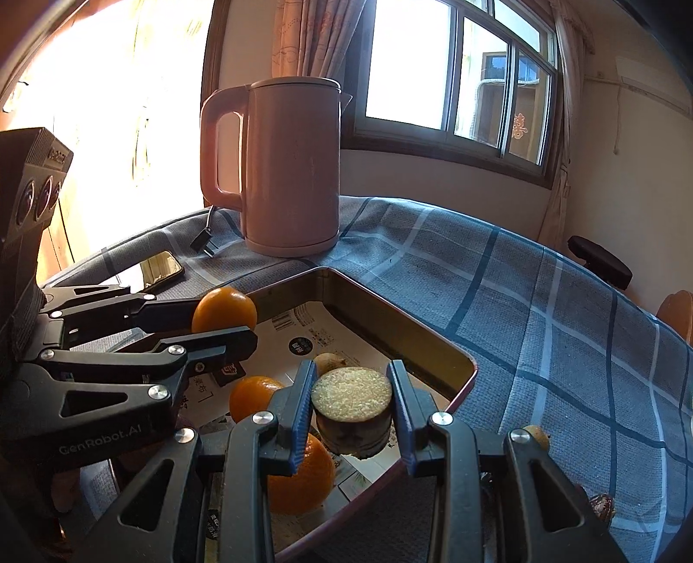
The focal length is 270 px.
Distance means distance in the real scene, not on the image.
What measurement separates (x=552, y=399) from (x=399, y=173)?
115.7 centimetres

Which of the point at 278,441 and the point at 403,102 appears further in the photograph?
the point at 403,102

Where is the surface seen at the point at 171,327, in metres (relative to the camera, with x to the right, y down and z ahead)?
(-0.103, 0.017, 0.129)

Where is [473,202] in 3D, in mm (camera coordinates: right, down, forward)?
(726, -565, 1374)

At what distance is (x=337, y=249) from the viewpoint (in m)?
0.356

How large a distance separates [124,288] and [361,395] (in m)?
0.153

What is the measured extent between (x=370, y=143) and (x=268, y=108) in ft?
2.902

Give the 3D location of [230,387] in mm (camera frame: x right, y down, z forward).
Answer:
(-83, 62, 164)

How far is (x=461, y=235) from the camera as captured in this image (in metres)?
0.330

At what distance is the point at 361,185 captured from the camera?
1083mm

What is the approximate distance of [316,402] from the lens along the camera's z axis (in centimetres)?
9.6

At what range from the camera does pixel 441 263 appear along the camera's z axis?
1.023 ft

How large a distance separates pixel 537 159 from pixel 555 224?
0.551 m

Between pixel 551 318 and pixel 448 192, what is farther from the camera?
pixel 448 192

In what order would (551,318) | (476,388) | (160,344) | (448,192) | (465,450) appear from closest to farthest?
(465,450) → (160,344) → (476,388) → (551,318) → (448,192)

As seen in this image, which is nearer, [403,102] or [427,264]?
[427,264]

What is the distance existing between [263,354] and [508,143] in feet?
6.110

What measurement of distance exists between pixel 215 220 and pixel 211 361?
33.5cm

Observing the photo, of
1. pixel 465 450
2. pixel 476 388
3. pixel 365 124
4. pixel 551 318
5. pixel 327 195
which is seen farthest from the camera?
pixel 365 124

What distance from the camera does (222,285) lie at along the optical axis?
25.0cm

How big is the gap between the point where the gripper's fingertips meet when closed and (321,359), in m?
0.044

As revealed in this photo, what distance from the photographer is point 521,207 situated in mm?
1561

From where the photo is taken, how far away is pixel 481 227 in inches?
13.04

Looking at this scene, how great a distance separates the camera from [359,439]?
0.092 m

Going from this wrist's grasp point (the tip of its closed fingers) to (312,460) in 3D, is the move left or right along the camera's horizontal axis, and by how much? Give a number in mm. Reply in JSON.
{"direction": "left", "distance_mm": 17}

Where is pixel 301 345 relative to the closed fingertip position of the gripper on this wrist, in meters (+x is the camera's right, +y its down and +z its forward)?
(-0.039, 0.001, 0.076)

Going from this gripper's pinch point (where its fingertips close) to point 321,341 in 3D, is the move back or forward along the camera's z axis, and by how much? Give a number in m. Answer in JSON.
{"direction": "forward", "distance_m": 0.082}
